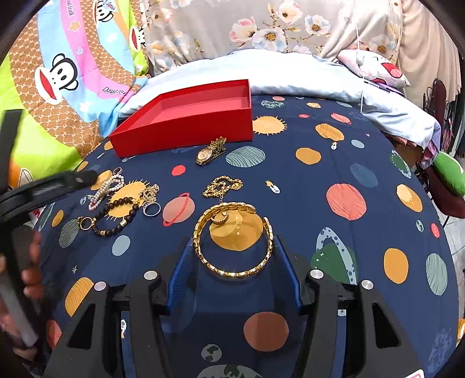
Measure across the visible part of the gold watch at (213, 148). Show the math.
Real size ≈ 4.7 cm
Edge pixels: (195, 161), (225, 141)
Apparent size = sqrt((225 - 195)^2 + (161 - 141)^2) = 36 px
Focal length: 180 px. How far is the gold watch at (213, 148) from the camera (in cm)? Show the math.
Distance from the camera = focal length * real size / apparent size = 180 * 4.7 / 36 = 23.5 cm
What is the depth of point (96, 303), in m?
0.047
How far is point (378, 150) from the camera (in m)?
0.213
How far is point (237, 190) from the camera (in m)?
0.186
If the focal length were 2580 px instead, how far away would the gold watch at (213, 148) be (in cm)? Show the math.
Distance from the camera = focal length * real size / apparent size = 2580 * 4.7 / 36 = 336.8 cm
